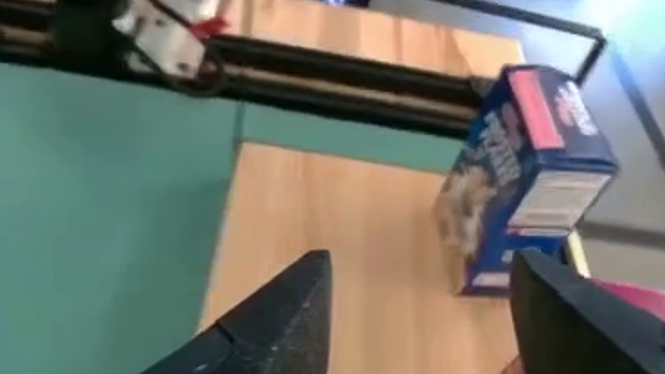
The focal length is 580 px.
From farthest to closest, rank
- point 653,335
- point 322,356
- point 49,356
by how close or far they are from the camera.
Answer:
point 49,356 → point 322,356 → point 653,335

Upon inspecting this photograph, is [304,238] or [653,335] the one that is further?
[304,238]

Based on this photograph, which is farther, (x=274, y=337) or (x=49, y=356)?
(x=49, y=356)

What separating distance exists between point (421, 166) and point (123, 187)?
0.215m

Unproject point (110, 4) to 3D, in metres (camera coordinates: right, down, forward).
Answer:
(-0.162, -0.134, 0.439)

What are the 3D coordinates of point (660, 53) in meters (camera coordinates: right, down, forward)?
(1.400, -0.573, 2.364)

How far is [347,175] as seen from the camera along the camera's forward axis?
0.396 metres

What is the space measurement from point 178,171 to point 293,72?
14.1cm

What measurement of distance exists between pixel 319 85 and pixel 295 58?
0.104ft

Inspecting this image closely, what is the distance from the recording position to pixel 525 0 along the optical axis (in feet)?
8.000

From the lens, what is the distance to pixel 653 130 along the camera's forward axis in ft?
6.498

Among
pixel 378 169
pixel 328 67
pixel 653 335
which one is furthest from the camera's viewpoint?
pixel 328 67

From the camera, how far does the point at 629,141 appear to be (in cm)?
191.5

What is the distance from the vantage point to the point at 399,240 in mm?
365

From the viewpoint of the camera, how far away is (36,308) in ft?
1.123

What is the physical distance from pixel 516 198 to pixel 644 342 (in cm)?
21.7

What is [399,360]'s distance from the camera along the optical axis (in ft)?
1.019

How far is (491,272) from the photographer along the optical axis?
0.324 m

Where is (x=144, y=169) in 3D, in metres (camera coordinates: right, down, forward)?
(-0.130, -0.012, 0.419)

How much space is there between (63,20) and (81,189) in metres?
0.136

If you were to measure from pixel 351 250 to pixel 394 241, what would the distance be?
0.097 ft

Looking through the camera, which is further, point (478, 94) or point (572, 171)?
point (478, 94)

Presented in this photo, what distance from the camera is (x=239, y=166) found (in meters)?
0.387
